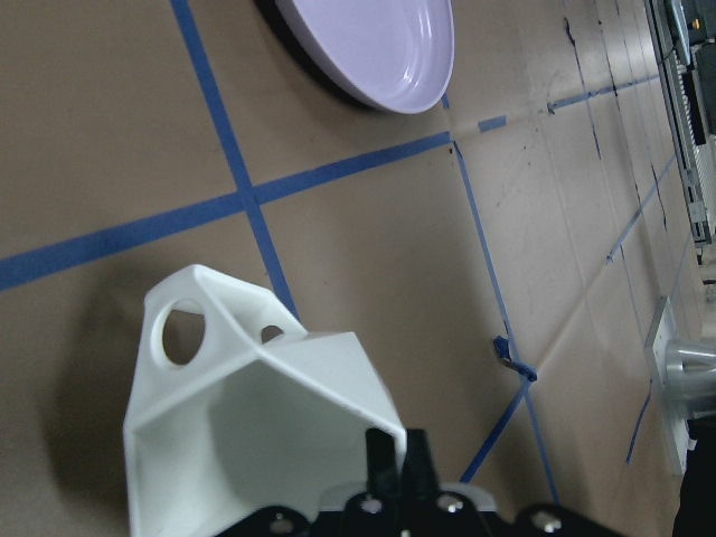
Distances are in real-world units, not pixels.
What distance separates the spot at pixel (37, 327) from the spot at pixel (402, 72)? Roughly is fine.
approximately 294 mm
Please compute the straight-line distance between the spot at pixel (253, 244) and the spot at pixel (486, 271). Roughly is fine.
approximately 255 mm
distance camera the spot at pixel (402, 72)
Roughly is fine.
approximately 377 mm
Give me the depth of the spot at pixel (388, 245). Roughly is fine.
approximately 345 mm
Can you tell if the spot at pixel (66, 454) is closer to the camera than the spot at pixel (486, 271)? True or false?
true
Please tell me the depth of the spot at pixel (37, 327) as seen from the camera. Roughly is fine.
approximately 177 mm
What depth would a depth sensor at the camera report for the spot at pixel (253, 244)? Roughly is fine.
approximately 256 mm
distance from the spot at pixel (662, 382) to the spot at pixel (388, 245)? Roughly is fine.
approximately 813 mm
